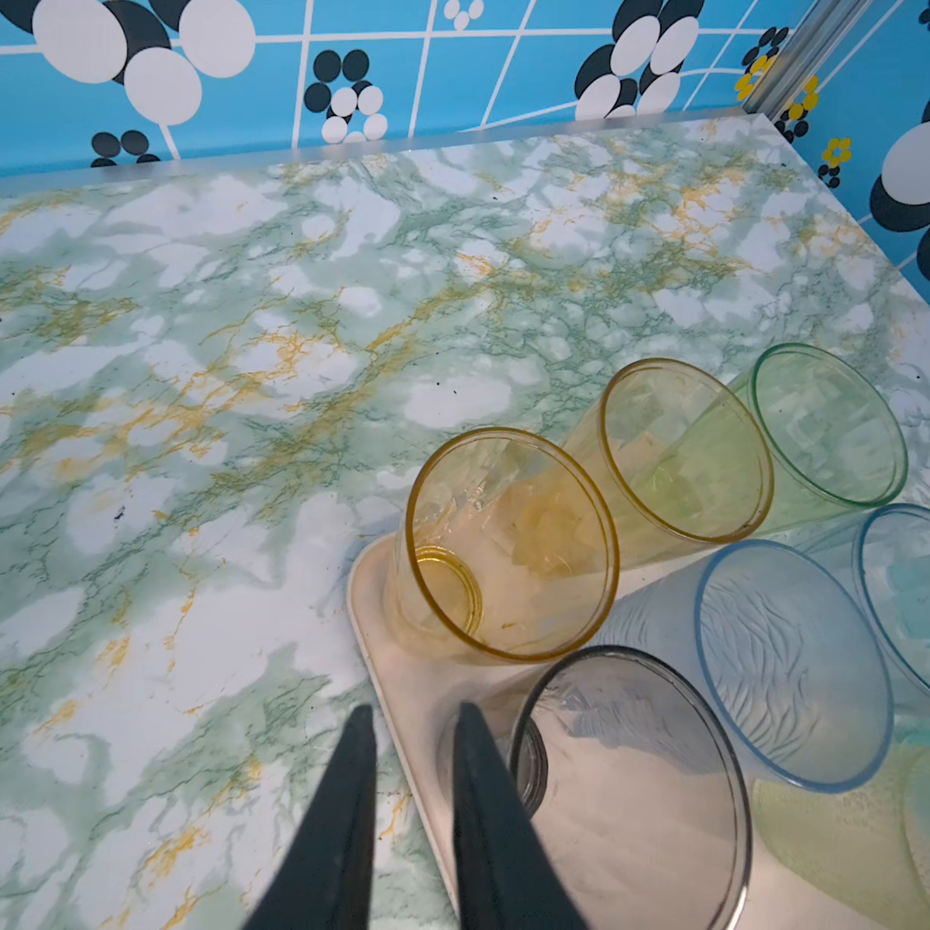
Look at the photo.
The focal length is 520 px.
Give the straight-line distance between the tray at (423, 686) and the tool tip. Use inches.

8.6 in

